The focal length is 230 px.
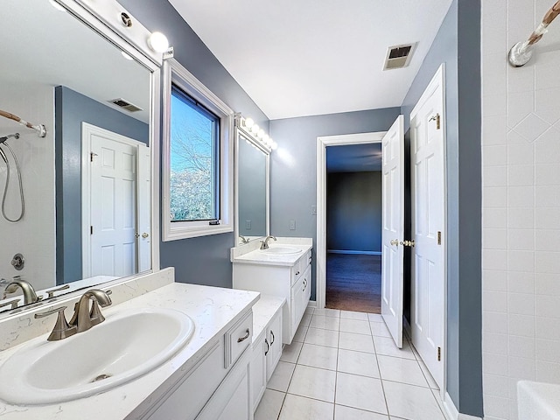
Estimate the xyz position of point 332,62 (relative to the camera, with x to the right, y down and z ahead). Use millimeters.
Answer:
(420, -1189, 1876)

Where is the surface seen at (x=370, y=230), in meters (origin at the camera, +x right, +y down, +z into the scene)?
(2.48, 0.56, 6.36)

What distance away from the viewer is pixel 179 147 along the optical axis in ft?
4.96

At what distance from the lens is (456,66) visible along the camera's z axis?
4.20ft

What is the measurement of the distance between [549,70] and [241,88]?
207 centimetres

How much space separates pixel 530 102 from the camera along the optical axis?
3.95 feet

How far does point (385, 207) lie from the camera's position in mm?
2537

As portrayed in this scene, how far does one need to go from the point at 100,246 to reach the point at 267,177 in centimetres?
209

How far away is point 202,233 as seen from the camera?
5.26 feet

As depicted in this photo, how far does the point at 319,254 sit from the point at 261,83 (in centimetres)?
194

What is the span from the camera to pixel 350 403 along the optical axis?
1430 millimetres

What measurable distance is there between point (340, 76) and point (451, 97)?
39.5 inches

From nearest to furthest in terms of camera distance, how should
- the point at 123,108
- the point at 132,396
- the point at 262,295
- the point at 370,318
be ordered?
the point at 132,396 < the point at 123,108 < the point at 262,295 < the point at 370,318

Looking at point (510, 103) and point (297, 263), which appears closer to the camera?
point (510, 103)

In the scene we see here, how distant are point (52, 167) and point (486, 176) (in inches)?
76.5

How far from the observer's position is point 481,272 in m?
1.24

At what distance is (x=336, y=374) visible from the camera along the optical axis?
1680 millimetres

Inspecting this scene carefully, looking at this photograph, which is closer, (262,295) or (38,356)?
(38,356)

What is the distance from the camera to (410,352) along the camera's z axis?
196 cm

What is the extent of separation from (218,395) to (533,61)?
83.5 inches

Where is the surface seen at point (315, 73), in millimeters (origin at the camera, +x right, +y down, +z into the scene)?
(309, -1185, 2025)

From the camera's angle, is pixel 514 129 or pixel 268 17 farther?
pixel 268 17

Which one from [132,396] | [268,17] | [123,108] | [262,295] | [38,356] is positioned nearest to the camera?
[132,396]
